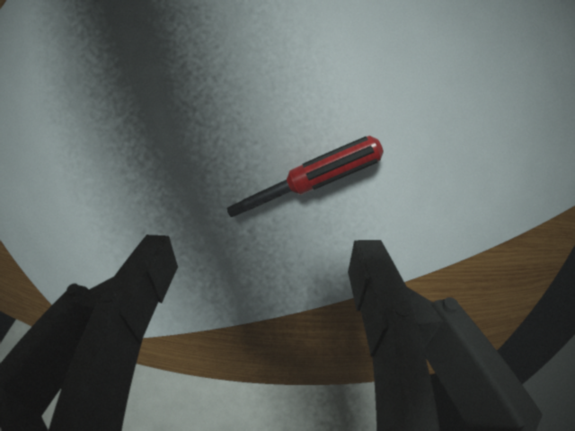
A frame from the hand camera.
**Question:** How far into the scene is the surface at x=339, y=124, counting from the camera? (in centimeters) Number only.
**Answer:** 12.2

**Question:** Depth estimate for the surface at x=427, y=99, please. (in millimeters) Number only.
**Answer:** 114

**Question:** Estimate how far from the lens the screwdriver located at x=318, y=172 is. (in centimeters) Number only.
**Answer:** 12.0

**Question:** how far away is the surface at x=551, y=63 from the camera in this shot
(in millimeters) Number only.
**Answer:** 91

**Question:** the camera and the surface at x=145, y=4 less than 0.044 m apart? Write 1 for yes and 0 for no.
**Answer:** 0

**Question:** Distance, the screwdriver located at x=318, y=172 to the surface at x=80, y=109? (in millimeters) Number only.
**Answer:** 137

